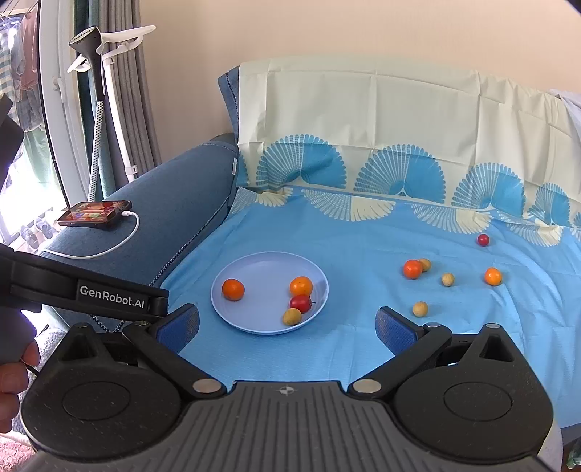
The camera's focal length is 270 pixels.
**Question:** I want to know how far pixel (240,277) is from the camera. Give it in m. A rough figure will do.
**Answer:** 0.48

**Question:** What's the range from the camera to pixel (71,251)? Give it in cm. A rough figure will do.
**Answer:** 31

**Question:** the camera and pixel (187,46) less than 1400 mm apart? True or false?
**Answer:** true

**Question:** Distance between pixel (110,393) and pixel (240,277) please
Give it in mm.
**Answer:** 438

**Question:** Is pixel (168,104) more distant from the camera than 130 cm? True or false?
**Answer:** false

